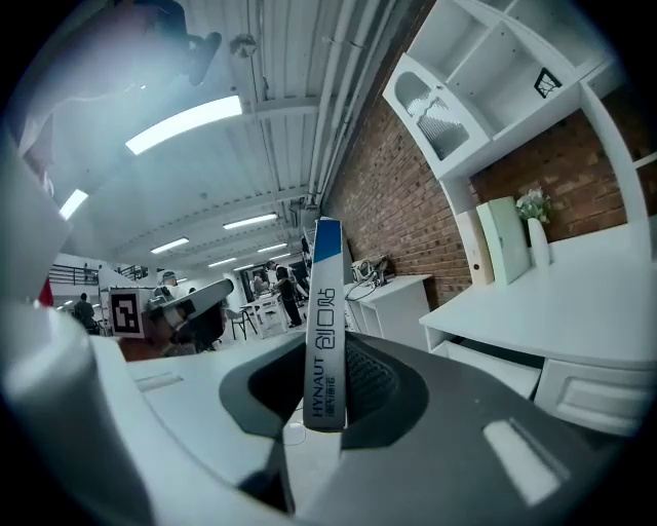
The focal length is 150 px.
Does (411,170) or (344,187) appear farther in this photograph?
(344,187)

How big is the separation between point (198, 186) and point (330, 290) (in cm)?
313.4

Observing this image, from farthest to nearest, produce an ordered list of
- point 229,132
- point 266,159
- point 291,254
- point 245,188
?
point 291,254 > point 245,188 > point 266,159 > point 229,132

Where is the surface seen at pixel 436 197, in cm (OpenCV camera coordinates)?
(75.2, -42.2, 91.3)

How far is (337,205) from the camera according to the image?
2.799 m

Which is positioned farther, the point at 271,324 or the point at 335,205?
the point at 271,324

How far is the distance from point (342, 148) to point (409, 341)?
7.823 ft

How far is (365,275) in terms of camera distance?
1508 millimetres

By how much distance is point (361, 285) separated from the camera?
1.546m

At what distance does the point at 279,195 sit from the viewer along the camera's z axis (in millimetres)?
3020

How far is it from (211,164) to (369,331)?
292.6 cm

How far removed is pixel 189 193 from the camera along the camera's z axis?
204.2 cm

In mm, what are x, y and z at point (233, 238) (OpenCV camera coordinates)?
(-2659, -549, 3935)

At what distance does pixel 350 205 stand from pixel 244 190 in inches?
80.10

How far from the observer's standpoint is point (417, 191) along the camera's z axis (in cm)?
105.8

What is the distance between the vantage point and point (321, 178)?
239.8cm

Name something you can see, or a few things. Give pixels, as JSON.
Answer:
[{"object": "drawer", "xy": [492, 361]}]

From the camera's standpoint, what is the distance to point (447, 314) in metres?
0.425
